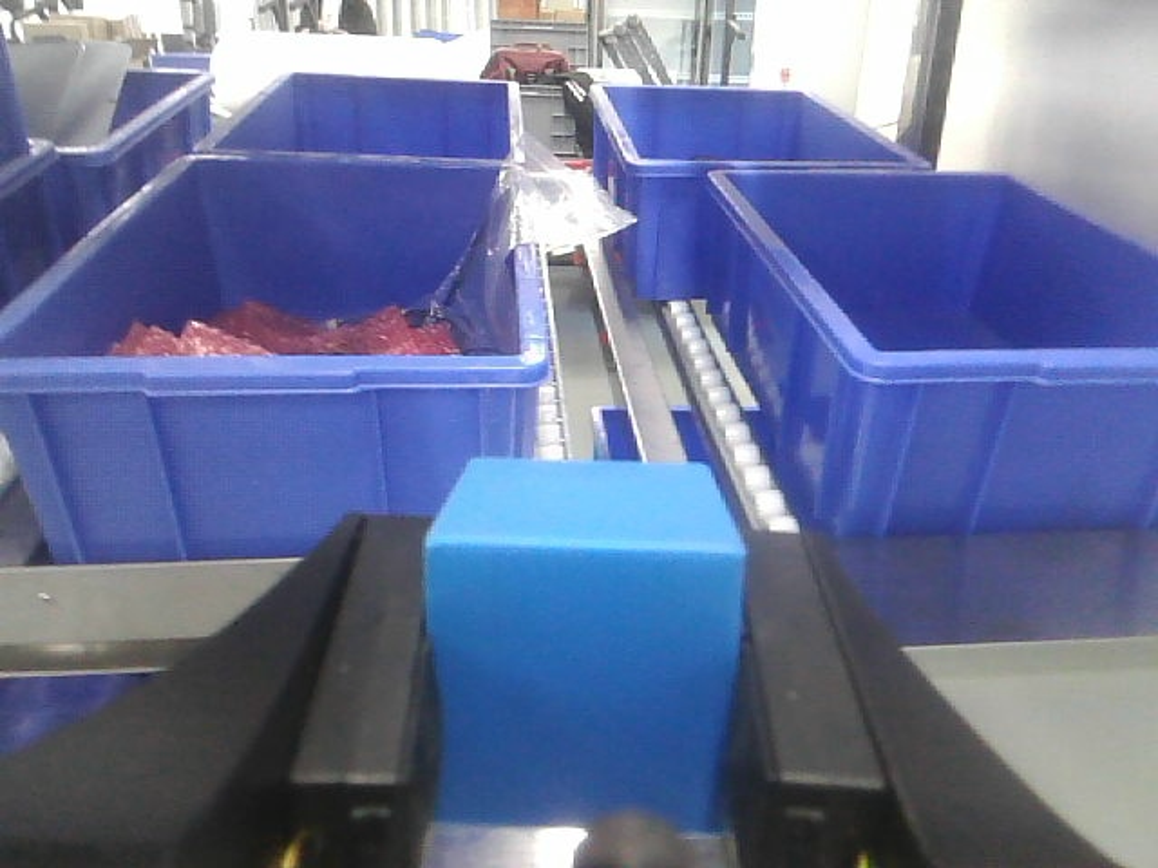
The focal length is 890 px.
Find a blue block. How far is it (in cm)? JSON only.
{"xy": [585, 579], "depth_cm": 9.1}
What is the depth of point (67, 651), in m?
0.62
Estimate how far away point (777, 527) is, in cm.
68.8
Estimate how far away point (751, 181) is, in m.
0.94
